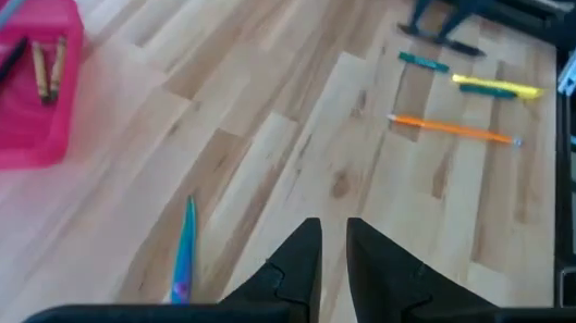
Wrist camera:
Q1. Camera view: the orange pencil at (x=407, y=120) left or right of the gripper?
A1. right

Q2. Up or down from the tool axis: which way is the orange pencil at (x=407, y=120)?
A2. down

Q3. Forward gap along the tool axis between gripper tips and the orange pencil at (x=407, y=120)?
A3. approximately 34.9 cm

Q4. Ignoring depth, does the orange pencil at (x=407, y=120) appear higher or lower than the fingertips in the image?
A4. higher

